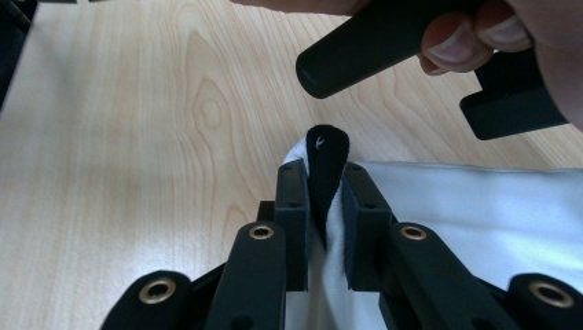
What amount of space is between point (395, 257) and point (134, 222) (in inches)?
5.07

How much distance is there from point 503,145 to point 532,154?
0.053ft

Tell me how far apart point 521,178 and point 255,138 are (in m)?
0.147

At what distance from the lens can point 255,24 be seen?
239mm

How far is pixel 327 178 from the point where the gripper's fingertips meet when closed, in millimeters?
22

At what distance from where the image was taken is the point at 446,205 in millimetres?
149

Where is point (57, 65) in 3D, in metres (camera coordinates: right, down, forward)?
(-0.164, -0.070, 0.208)

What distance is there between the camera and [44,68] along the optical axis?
0.207 metres

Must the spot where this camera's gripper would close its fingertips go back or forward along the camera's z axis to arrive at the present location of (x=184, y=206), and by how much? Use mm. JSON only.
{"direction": "forward", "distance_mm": 39}

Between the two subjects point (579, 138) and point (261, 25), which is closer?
point (579, 138)

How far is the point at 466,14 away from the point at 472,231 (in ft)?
0.339

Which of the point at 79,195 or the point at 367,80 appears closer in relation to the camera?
the point at 79,195

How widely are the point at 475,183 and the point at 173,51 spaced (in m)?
0.215

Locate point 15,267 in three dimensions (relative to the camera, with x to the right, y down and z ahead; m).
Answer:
(-0.123, 0.046, 0.133)

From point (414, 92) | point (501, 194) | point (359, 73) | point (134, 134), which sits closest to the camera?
point (359, 73)

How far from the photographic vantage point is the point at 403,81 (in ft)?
0.673

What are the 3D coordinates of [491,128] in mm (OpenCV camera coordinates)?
(64, -11, 94)

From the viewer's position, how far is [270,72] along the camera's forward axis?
20.8cm

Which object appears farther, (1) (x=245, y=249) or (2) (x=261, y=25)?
(2) (x=261, y=25)

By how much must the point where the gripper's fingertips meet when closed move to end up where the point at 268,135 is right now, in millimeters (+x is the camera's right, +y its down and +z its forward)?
(-22, -24, 65)

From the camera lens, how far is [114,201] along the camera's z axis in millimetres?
152

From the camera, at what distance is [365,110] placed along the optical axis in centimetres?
18.9

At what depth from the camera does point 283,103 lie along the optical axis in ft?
0.629

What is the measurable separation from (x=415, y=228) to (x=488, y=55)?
0.185ft

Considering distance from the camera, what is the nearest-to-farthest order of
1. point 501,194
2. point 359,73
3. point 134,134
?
1. point 359,73
2. point 501,194
3. point 134,134

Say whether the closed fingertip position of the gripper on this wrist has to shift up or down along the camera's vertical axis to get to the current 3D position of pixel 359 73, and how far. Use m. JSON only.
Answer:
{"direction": "up", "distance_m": 0.041}

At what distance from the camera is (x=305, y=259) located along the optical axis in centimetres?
7.6
